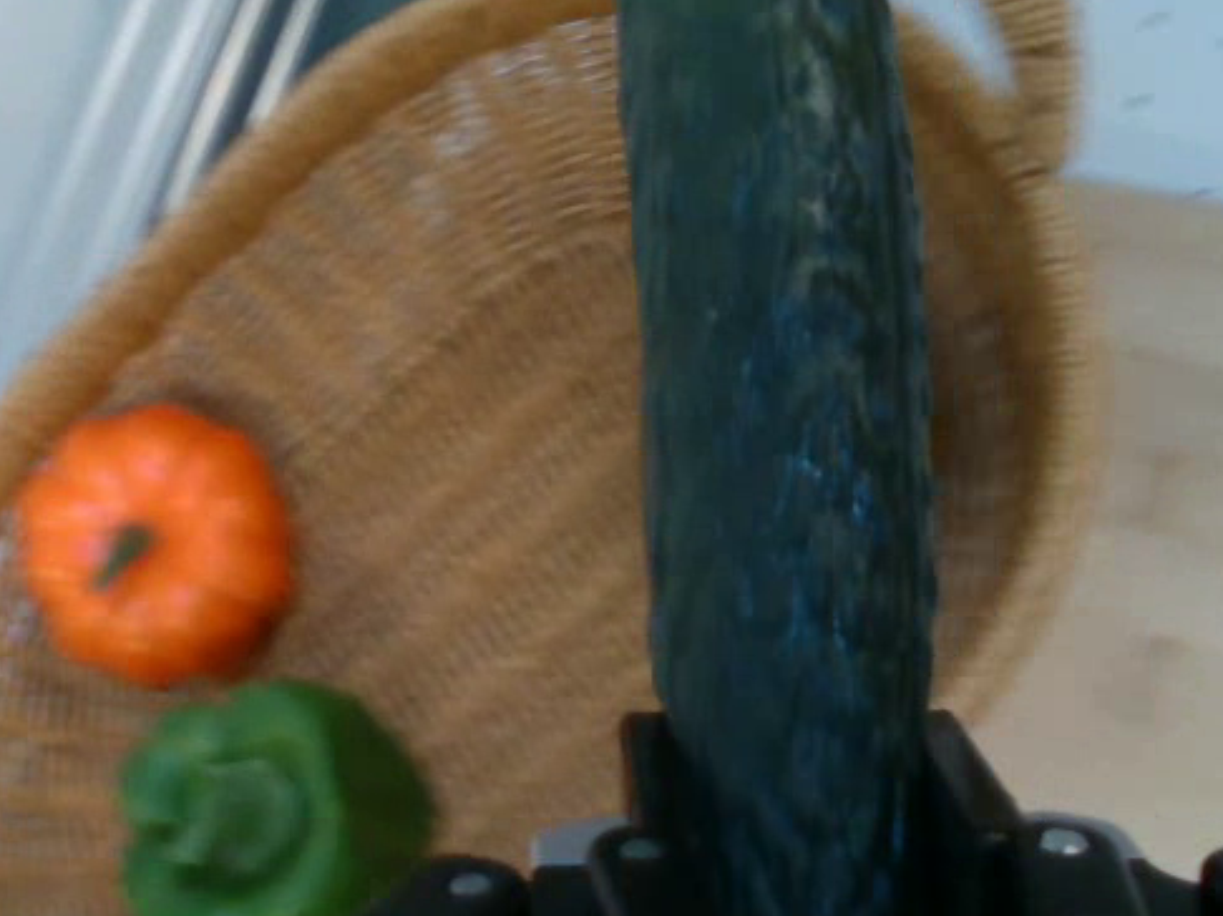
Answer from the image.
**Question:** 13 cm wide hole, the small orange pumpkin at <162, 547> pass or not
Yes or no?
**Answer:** Yes.

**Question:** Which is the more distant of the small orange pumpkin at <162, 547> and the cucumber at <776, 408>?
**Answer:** The small orange pumpkin.

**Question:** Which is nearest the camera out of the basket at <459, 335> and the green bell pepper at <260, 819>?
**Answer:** The green bell pepper.

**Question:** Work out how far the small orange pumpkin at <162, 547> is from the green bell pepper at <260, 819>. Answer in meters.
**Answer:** 0.090 m.

